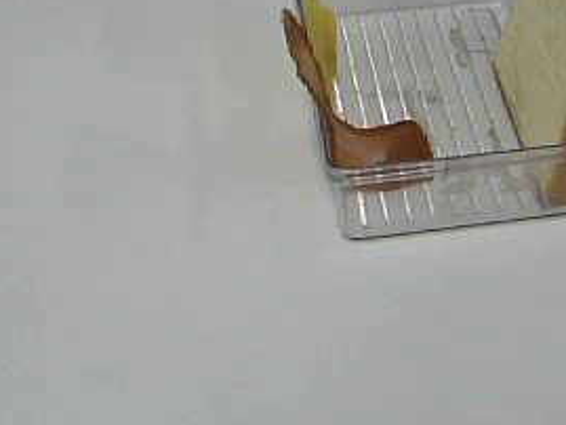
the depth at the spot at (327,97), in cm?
48.9
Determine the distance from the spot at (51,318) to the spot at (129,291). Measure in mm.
34
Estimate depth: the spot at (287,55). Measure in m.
0.576
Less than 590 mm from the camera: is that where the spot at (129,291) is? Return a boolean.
true
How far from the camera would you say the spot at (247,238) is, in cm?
48.5
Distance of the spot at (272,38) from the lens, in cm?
58.6
